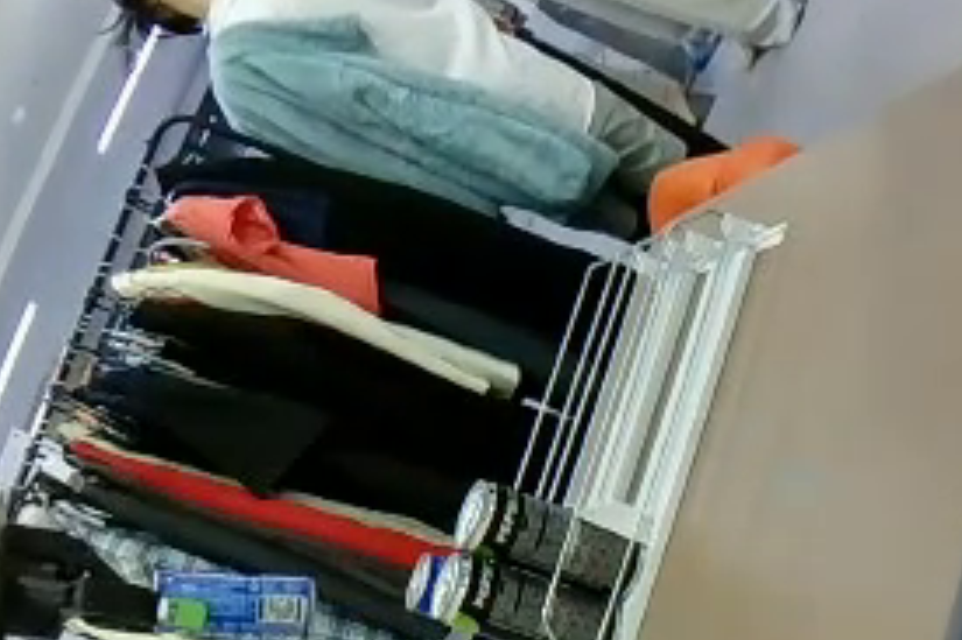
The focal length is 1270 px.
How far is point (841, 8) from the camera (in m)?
3.360
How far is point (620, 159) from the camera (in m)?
2.407
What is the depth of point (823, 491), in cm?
76.7
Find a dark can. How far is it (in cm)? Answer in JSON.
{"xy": [526, 529], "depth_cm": 97.0}
